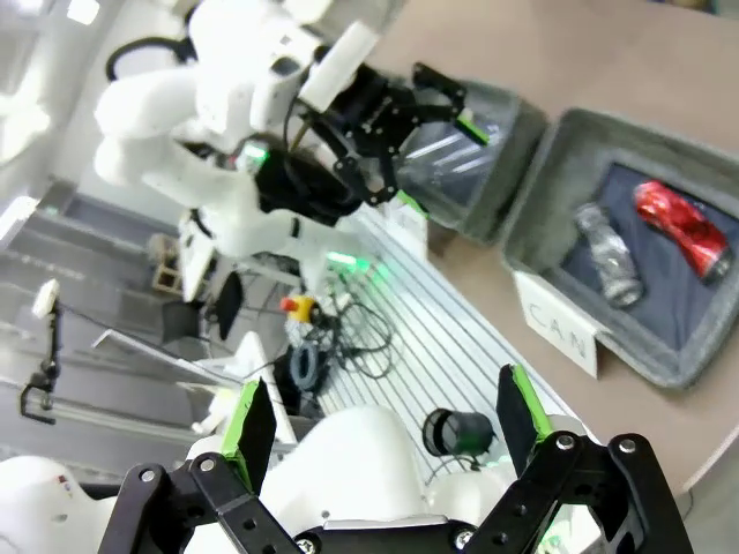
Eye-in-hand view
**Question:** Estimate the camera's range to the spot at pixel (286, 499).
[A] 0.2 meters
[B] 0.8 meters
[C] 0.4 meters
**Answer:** C

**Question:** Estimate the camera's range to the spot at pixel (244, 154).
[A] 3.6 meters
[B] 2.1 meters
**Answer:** B

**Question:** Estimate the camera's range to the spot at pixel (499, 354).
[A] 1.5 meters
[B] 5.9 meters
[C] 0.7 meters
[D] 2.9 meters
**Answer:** C

